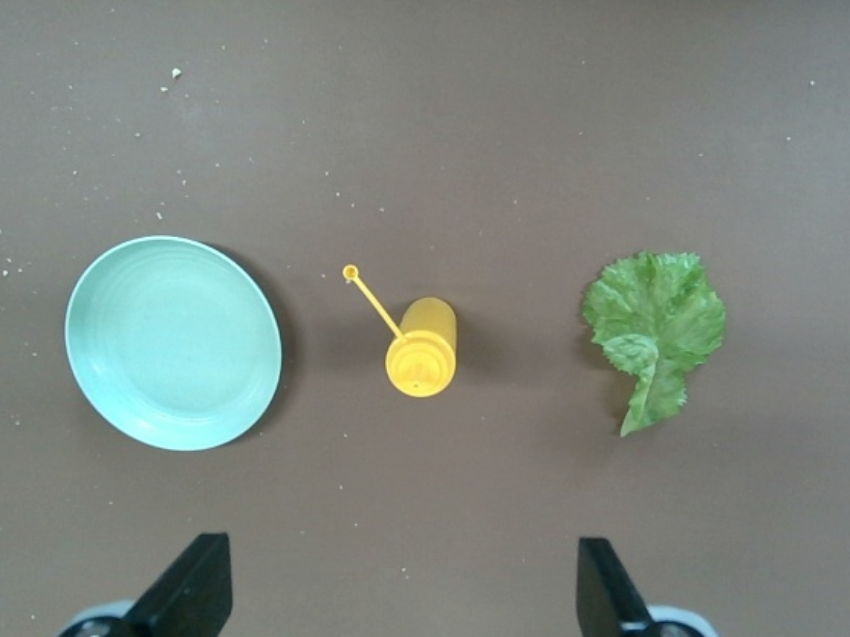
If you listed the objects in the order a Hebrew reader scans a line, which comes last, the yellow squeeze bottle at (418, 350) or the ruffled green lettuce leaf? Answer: The yellow squeeze bottle
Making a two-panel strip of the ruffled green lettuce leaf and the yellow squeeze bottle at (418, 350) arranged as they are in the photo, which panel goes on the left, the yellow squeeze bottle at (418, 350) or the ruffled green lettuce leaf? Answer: The yellow squeeze bottle
